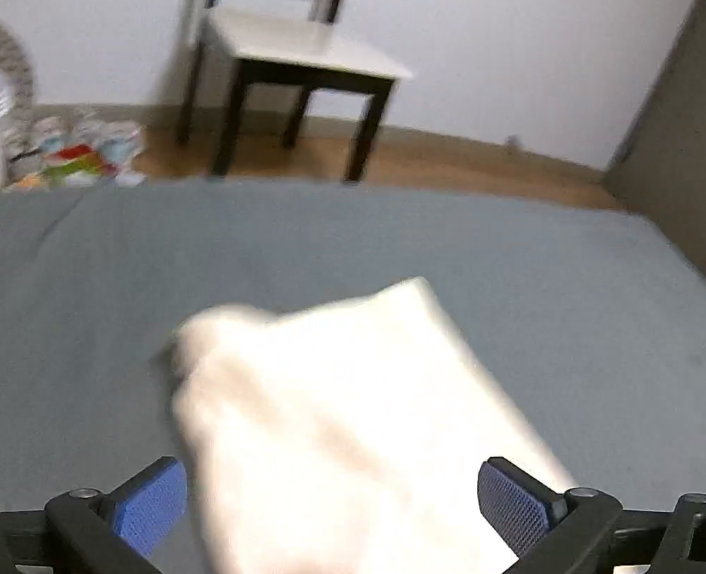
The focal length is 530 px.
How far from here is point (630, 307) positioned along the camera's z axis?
1.651 ft

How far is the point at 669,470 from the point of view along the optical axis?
0.339m

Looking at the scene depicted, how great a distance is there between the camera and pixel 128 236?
1.071 ft

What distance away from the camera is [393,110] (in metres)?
1.744

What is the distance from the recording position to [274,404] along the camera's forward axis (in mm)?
265

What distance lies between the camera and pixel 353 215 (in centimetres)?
43.4

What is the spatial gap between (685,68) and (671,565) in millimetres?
2705

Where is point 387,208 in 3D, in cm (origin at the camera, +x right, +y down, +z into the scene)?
(3.0, -6.9, 46.1)

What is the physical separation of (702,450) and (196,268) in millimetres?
436

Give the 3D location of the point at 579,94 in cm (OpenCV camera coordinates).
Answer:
(96.2, -83.3, 201.2)

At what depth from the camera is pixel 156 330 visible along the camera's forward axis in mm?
278

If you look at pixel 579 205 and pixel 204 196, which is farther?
pixel 579 205

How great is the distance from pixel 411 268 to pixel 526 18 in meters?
1.669

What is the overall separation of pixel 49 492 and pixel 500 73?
1948mm

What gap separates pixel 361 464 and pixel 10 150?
1161 millimetres

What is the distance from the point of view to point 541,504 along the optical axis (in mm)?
100

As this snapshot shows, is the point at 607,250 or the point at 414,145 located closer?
the point at 607,250

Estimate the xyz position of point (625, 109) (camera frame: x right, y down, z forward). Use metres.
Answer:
(1.295, -0.870, 2.195)

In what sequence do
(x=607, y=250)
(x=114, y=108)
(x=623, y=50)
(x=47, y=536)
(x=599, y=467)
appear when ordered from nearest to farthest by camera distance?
1. (x=47, y=536)
2. (x=599, y=467)
3. (x=607, y=250)
4. (x=114, y=108)
5. (x=623, y=50)

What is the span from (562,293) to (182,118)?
121.0 centimetres

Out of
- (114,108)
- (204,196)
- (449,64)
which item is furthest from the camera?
(449,64)

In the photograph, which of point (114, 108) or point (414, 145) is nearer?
point (114, 108)

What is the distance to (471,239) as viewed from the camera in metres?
0.475
